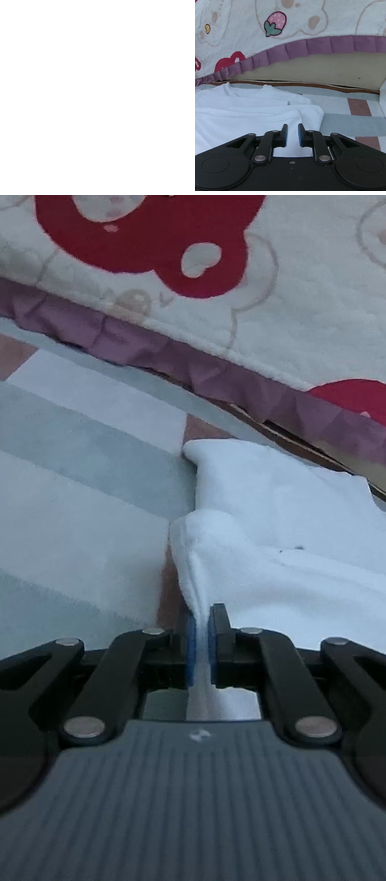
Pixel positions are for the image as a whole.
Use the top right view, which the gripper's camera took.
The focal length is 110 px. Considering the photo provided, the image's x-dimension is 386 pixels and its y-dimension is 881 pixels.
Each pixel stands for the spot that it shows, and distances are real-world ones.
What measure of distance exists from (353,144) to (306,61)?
0.902 ft

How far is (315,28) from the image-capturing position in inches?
9.01

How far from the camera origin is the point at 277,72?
0.35 meters

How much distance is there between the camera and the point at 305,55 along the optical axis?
27.9cm

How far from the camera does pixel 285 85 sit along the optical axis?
0.35 m

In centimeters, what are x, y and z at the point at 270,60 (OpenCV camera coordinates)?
(-6.0, -10.6, 31.7)

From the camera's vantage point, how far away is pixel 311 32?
239 mm

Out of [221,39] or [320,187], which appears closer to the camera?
[320,187]

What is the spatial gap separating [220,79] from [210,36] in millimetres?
199

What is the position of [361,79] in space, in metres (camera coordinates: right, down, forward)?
(0.235, -0.054, 0.303)

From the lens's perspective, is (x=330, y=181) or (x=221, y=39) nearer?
(x=330, y=181)

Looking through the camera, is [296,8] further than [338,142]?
Yes

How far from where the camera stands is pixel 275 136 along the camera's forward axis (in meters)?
0.09

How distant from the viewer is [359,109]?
26.0 centimetres

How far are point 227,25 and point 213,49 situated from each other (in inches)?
4.80

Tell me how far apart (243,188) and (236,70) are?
0.40 metres

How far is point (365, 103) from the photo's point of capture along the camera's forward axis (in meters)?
0.27
